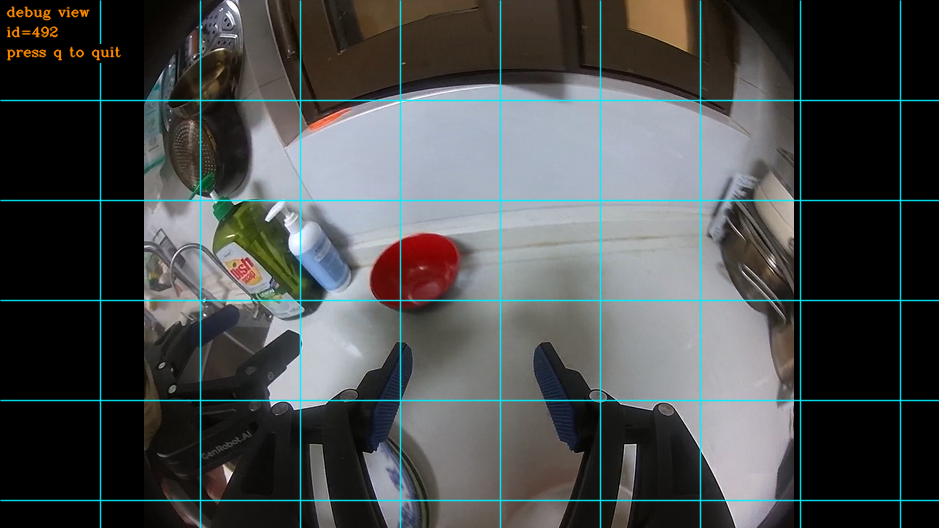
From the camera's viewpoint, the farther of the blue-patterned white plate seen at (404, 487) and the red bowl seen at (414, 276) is the red bowl.
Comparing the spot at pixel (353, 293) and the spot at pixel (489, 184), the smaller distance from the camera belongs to the spot at pixel (489, 184).
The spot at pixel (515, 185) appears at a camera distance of 31.3 cm.
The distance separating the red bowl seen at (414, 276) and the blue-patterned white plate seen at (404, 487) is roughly 27.5 cm.
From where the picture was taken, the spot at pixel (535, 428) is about 22.8 cm away.
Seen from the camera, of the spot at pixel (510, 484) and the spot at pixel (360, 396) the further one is the spot at pixel (510, 484).
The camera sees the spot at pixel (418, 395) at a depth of 26.9 cm.
